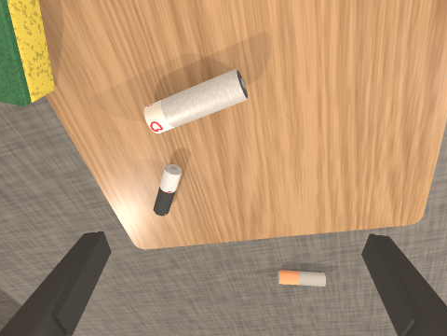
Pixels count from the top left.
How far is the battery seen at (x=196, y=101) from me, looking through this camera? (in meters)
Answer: 0.180 m
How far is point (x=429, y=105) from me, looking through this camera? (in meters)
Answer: 0.187 m
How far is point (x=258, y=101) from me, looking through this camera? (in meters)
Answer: 0.197 m
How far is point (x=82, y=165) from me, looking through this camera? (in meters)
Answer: 0.245 m
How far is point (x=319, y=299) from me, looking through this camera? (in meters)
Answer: 0.330 m
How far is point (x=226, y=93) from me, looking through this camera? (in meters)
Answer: 0.174 m
